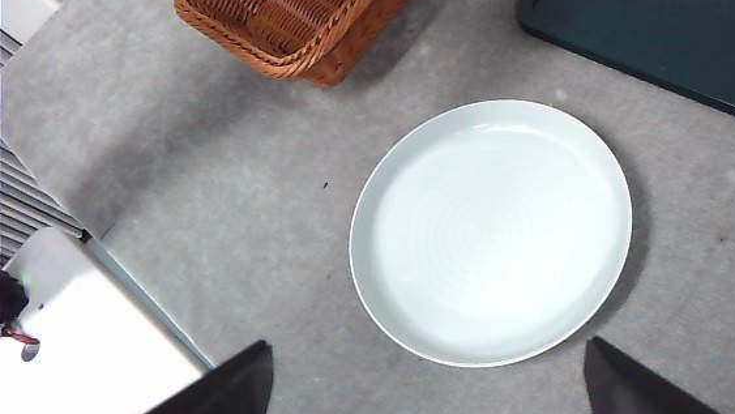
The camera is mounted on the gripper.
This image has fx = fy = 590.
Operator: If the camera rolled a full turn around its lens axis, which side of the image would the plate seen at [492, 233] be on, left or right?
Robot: right
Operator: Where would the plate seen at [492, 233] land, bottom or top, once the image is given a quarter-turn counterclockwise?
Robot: top
